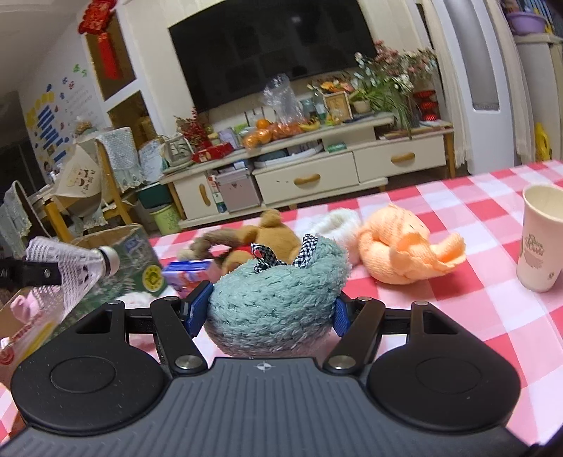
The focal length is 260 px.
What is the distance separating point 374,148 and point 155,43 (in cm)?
155.6

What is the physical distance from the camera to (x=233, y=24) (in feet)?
3.888

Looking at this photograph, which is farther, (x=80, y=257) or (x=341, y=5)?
(x=341, y=5)

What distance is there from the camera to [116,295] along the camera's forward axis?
0.257 m

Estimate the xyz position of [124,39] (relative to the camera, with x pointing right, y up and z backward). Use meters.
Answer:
(-1.064, 1.335, -1.305)

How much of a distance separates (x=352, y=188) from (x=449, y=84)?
2.611 ft

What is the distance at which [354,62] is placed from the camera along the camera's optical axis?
47.37 inches

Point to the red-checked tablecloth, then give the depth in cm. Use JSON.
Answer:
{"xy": [475, 306], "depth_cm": 16.6}

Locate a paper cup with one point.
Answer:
(540,237)

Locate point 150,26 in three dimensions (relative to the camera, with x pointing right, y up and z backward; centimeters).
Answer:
(-82.8, 134.9, -125.7)

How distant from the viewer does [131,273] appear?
0.277m

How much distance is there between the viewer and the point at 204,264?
26.4 cm

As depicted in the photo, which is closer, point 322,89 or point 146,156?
point 322,89

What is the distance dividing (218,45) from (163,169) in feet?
2.876

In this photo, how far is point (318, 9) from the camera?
3.531 feet

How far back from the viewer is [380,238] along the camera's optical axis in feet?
0.732

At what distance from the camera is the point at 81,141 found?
46.75 inches

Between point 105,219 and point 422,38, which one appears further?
point 105,219

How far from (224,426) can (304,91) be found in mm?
1563

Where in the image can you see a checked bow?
(305, 251)
